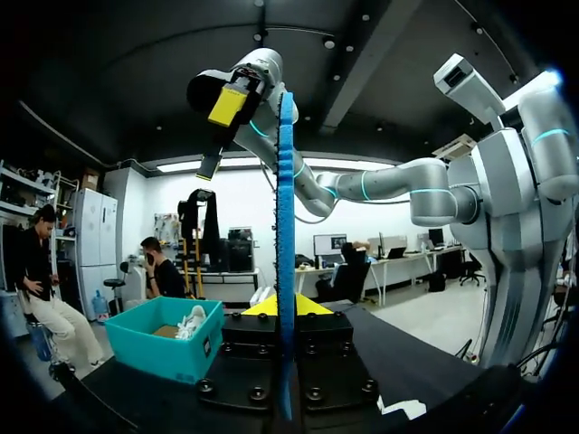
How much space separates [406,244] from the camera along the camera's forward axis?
3.36 m

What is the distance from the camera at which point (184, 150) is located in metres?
2.92

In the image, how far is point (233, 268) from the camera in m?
2.69

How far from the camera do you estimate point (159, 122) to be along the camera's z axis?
102.45 inches

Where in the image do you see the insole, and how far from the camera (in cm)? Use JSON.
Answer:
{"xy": [287, 218], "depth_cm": 6.4}

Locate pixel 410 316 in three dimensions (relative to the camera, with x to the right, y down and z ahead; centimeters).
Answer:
(162.9, 127.0, 193.1)

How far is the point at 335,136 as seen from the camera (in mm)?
3216

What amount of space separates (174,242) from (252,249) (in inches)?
61.45

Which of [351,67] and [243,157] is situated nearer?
[351,67]

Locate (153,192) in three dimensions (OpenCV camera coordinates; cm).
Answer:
(-272.1, -59.7, 313.8)

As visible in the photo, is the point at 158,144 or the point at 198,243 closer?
the point at 198,243

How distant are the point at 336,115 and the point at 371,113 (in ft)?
2.73

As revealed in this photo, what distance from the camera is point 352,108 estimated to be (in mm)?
2708

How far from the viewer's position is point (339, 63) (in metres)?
1.72

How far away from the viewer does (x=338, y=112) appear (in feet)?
8.02

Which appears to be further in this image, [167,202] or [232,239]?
[167,202]

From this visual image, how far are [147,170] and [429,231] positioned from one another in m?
6.33

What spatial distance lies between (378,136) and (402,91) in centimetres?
127.4
